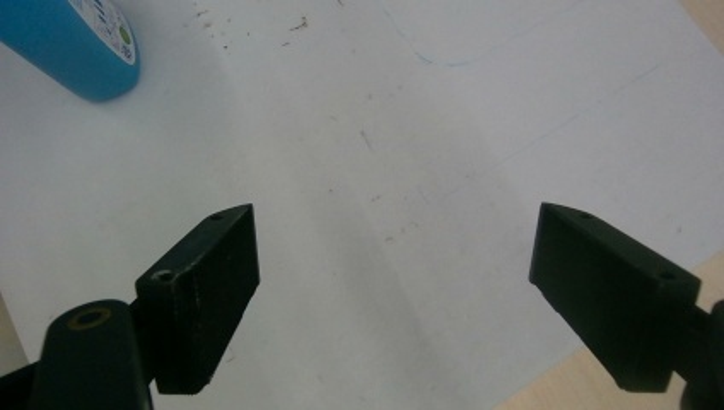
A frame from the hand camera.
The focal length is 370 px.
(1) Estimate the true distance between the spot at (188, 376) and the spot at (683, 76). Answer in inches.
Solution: About 14.0 inches apart.
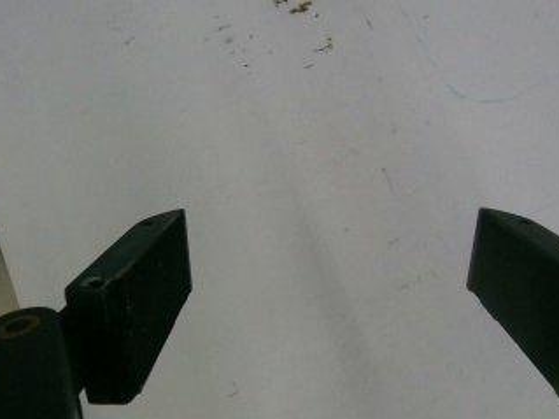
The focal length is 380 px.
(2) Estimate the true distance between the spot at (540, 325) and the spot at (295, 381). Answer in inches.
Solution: About 6.6 inches apart.
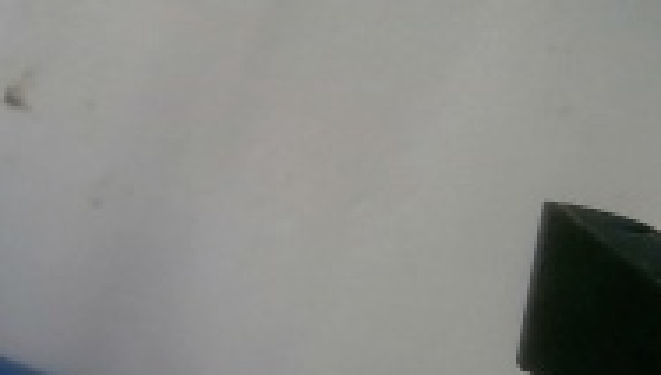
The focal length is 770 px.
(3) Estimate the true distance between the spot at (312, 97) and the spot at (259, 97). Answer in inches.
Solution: About 0.7 inches apart.
